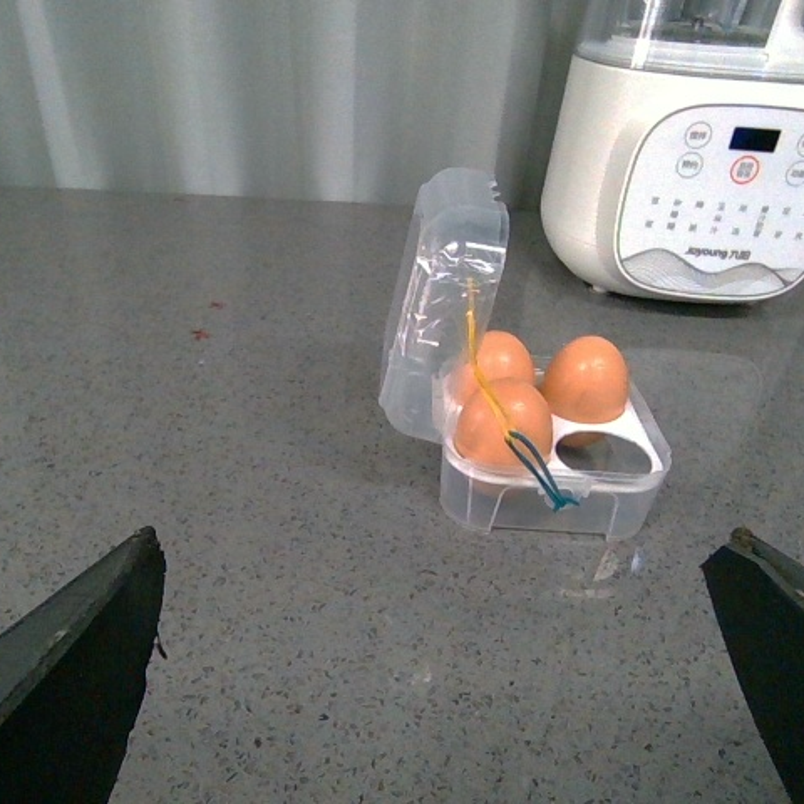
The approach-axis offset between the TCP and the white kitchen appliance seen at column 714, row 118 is 38.6 cm.
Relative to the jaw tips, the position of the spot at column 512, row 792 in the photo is lower.
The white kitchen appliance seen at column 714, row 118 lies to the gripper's right.
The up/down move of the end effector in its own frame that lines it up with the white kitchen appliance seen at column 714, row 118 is 2.0 cm up.
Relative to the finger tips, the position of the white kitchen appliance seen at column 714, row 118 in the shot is higher.
